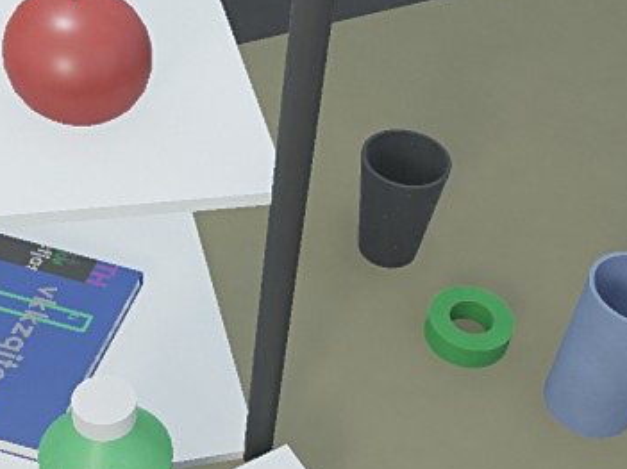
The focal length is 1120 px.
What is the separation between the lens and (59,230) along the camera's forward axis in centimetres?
81.5

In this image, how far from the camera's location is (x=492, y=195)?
911 mm

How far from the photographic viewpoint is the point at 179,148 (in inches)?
22.17

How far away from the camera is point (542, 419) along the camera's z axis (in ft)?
2.44

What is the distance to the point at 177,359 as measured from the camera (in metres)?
0.74

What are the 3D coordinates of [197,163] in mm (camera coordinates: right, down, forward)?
(-56, -35, 557)

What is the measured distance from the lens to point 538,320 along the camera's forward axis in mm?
813

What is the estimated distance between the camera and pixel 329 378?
0.75 meters

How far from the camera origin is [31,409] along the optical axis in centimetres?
68.4

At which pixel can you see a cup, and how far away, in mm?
[393, 204], 782 mm

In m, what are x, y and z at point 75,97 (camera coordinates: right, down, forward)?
(-0.109, -0.063, 0.530)
